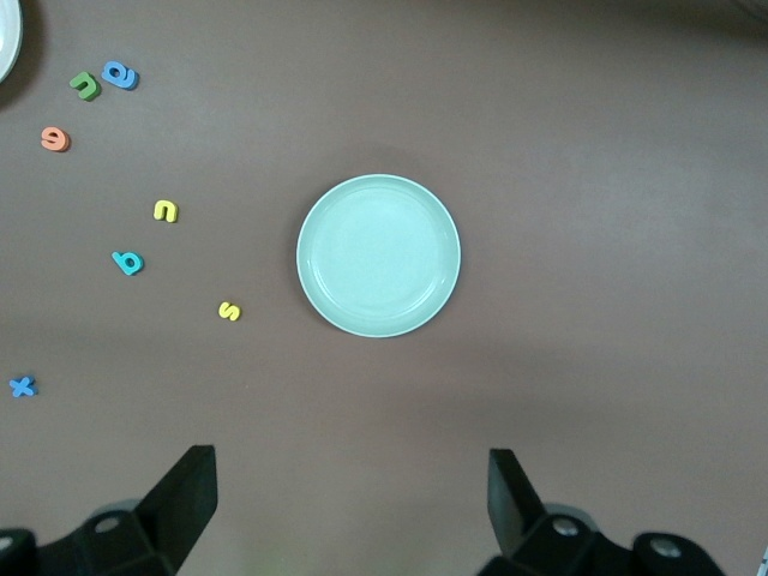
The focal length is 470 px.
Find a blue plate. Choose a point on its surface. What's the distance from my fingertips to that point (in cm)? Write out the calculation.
Where the fingertips would meet: pixel (356, 458), depth ~ 16.4 cm
Blue plate: pixel (379, 251), depth ~ 58.1 cm
Forward = object depth - fingertip depth = 58.1 - 16.4 = 41.7 cm
Right of the fingertips ~ 0.2 cm
Down from the fingertips ~ -10.8 cm
Total distance = sqrt(forward**2 + right**2 + down**2) = sqrt(41.7**2 + 0.2**2 + (-10.8)**2) = 43.1 cm
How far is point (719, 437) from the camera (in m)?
0.674
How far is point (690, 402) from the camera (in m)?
0.661
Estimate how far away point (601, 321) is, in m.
0.628
